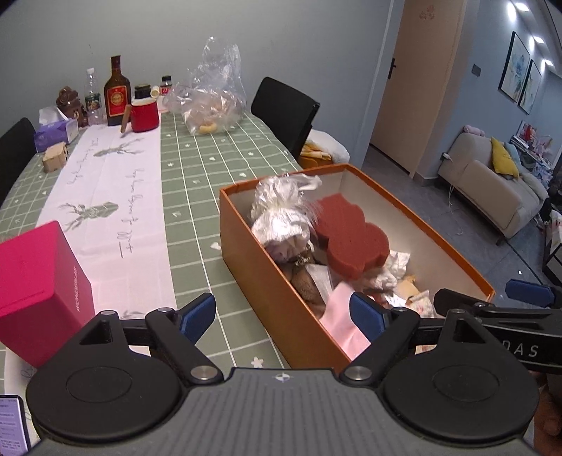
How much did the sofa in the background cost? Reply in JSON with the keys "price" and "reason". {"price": null, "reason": "The photo can't show what the sofa cost."}
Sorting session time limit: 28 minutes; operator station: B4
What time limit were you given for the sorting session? The sorting session has a time limit of 28 minutes.
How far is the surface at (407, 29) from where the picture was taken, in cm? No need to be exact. 180
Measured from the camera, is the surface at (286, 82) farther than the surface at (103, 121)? Yep.
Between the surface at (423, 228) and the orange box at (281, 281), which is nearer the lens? orange box at (281, 281)
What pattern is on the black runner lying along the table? The runner is white, with blossom branches
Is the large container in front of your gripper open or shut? Open at the top
